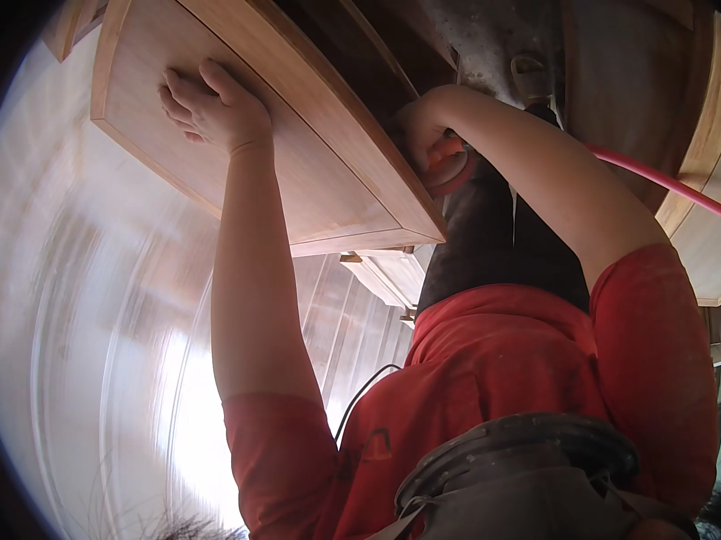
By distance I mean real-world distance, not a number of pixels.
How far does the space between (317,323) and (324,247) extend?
62.9cm

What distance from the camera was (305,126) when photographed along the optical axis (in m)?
0.242

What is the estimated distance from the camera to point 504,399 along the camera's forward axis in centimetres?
16.8

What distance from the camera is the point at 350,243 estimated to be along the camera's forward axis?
0.448m

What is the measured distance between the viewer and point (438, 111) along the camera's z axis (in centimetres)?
22.5

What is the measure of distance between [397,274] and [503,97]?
679 millimetres

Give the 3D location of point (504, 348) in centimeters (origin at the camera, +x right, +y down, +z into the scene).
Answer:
(11.4, 6.3, 19.4)

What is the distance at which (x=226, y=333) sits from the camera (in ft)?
0.645

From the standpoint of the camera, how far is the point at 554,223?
187mm

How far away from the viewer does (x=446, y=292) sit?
0.487m

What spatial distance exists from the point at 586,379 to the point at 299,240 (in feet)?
1.521

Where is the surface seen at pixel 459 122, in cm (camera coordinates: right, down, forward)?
(8.6, -13.4, 21.3)

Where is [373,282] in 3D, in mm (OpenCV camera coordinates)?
(44, 40, 926)

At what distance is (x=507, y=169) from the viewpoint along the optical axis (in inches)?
7.88

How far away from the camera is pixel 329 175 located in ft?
1.001

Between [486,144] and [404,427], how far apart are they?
0.788 ft
